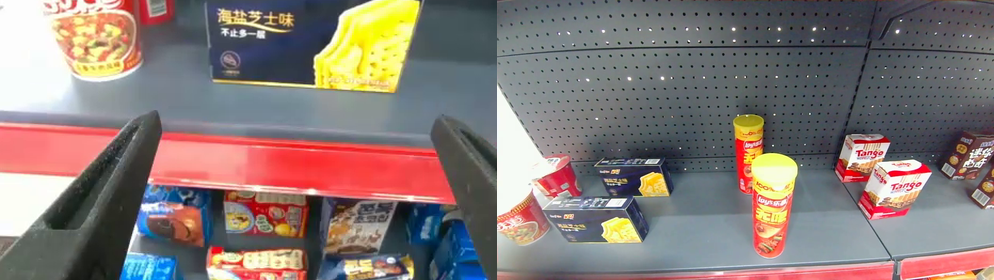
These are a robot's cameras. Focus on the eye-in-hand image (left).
Q1. Which is closer: the shelf lip @ [280, 156], the surface at [444, 274]?
A1. The shelf lip @ [280, 156].

Q2. Which has the lower depth value, the surface at [11, 109] or the surface at [94, 267]?
A2. The surface at [94, 267].

Q3. The surface at [311, 147] vs the surface at [43, 150], which is nearer the lens?
A3. The surface at [311, 147].

Q4. Can you tell how far the surface at [310, 129] is from the camera (cm)?
A4. 24.0 cm.

Q5. Camera distance of the surface at [85, 144] (cm)?
A5. 26.2 cm.

